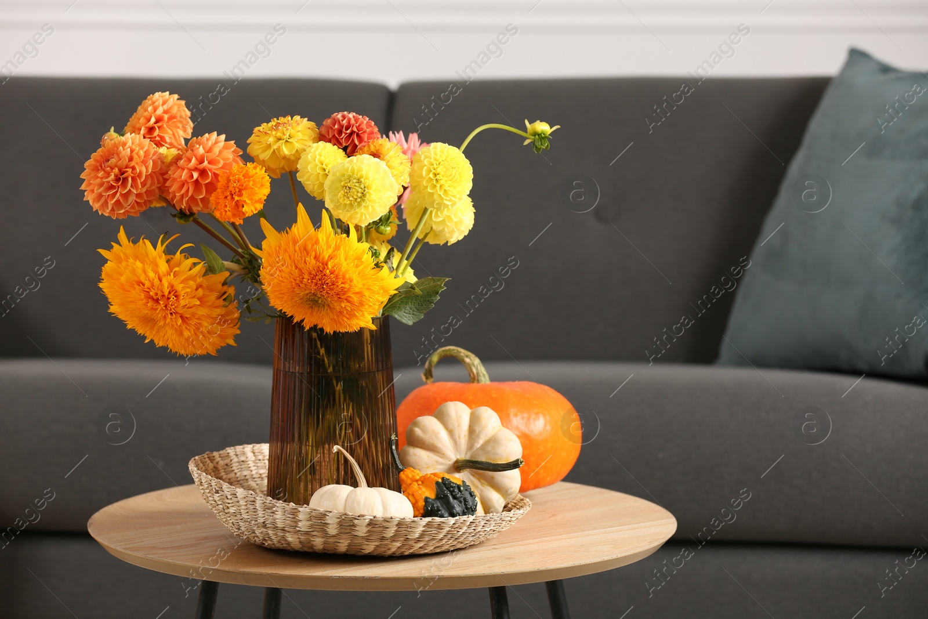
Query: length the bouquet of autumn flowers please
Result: 16.1 in
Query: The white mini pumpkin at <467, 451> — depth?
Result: 50.0 in
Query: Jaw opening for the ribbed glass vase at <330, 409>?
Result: 4.5 in
